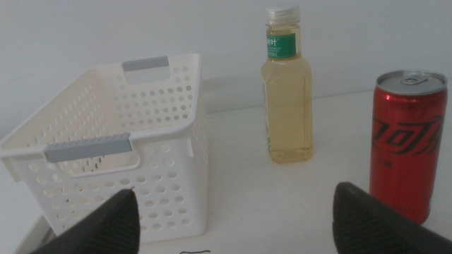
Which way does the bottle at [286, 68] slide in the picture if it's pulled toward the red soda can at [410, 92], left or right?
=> Right.
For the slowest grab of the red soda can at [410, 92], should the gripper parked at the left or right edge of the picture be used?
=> Left.
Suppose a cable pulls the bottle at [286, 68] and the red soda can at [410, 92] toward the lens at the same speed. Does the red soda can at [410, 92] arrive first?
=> Yes.
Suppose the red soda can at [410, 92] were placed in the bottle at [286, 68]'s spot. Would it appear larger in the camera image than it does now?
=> No.
